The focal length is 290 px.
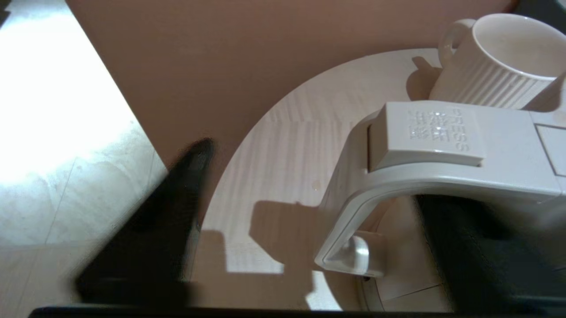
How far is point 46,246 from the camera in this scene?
1015mm

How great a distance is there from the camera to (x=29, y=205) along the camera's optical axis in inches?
42.77

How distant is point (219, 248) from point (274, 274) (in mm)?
54

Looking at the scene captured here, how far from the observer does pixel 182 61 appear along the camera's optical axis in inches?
17.40

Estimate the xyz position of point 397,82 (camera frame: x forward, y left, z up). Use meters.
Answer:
(0.378, -0.149, 0.105)

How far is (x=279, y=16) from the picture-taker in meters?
0.389

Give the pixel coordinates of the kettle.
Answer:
(442, 150)

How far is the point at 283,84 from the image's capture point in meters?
0.487

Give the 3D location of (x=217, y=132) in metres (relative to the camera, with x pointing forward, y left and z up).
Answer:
(0.585, 0.133, 0.062)

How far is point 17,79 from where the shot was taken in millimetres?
1398

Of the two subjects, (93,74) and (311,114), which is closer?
(311,114)

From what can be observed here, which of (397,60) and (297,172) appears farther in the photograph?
(397,60)

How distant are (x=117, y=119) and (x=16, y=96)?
0.519 metres

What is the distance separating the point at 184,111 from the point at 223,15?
20.6 cm

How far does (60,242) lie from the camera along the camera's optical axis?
40.19 inches

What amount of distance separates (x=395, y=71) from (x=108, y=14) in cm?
38.8

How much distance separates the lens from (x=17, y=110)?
4.280 ft
